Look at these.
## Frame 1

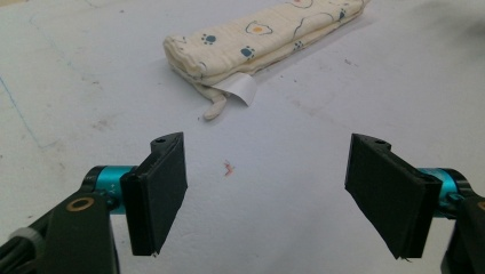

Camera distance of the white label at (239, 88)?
approximately 8.6 inches

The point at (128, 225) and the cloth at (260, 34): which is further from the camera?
the cloth at (260, 34)

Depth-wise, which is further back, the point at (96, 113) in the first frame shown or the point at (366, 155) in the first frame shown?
the point at (96, 113) in the first frame shown

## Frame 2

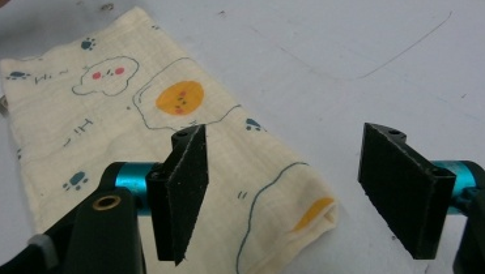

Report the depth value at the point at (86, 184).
approximately 7.4 inches

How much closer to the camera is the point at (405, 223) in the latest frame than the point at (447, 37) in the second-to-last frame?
10.0 inches

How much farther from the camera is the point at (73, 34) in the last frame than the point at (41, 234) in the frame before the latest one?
10.3 inches

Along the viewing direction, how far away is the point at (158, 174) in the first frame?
approximately 3.0 inches

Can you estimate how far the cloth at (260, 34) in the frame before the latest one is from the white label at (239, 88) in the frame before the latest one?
approximately 2.9 inches

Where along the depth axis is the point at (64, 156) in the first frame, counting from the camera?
approximately 6.9 inches

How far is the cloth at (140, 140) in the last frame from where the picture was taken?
approximately 8.0 inches

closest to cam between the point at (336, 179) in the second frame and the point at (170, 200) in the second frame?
the point at (170, 200) in the second frame

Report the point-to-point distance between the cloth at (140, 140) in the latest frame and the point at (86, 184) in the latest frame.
approximately 1.7 inches

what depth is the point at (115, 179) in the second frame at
approximately 3.0 inches

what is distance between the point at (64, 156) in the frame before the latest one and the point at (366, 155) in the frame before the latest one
approximately 7.5 inches

